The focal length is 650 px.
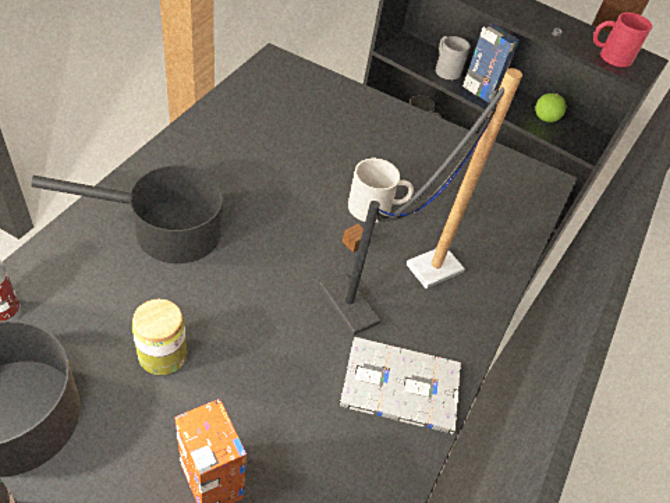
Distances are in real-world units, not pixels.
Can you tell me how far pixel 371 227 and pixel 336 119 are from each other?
59.1 cm

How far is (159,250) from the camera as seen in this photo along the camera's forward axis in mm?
1189

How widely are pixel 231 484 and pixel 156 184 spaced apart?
620 millimetres

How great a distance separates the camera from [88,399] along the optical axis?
102.1 centimetres

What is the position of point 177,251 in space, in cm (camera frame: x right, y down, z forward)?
(-28.9, 0.0, 118.8)

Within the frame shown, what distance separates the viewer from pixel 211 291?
118.6cm

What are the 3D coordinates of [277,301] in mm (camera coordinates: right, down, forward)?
(-105, 92, 1192)

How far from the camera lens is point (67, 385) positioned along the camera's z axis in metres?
0.92

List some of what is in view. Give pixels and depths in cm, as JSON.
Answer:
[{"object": "mug", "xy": [375, 177], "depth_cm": 137.3}, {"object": "jar", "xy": [159, 336], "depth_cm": 98.1}]

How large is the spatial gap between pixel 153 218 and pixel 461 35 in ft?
3.65

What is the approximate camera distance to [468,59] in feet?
6.37

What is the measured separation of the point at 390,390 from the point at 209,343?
1.050 ft

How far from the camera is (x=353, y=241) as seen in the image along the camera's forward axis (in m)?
1.27

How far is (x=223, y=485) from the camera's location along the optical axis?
87.3 centimetres

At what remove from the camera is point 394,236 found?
4.382 feet
